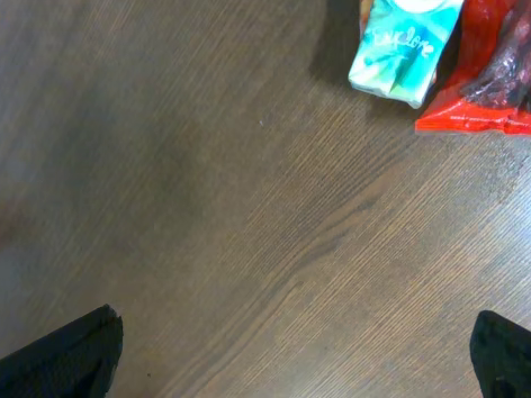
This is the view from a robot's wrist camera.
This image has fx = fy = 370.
Q1. Are you pointing at the packet seen at (412,17) closely enough that the miss is under 0.04 meters? Yes or no?
A1. No.

Q2. Which vertical way does the arm shift, in its camera's picture, to aim straight at the red pkt seen at (504,93)?
A2. Up.

Q3. Sideways, where's the red pkt seen at (504,93) compared to the fingertips?
A3. 0.127 meters to the right.

